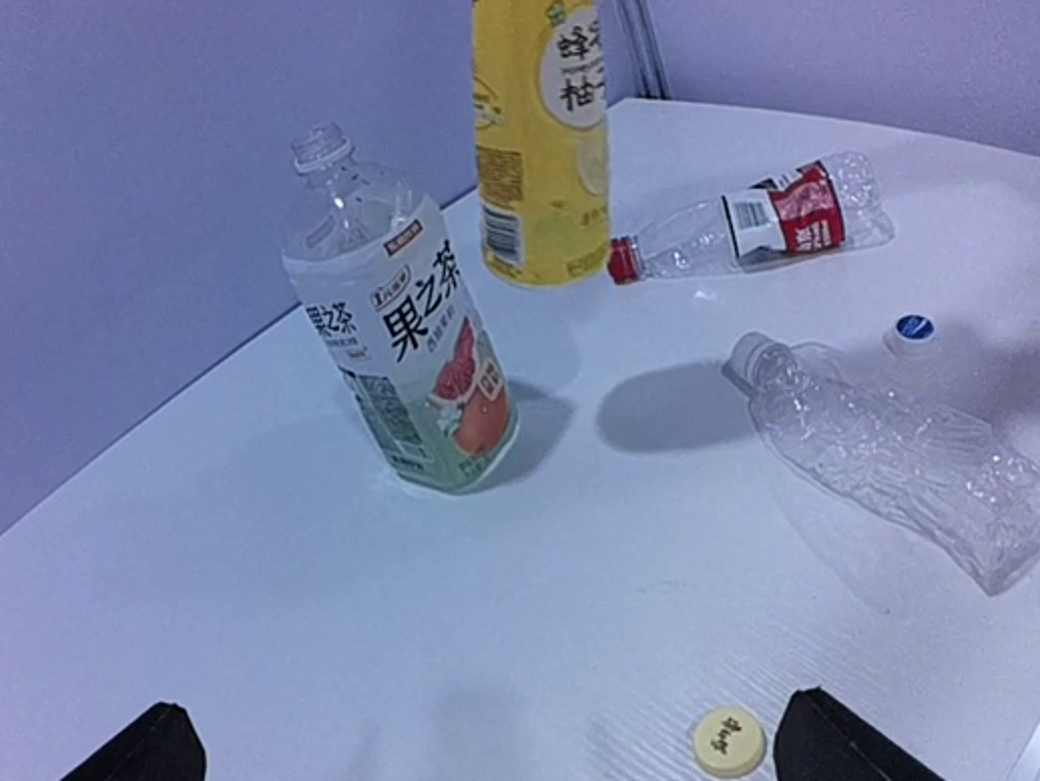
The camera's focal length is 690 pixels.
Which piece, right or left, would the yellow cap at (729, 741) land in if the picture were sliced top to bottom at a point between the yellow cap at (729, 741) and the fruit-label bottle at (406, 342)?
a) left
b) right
b)
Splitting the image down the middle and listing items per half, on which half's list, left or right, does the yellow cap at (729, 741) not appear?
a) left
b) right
a)
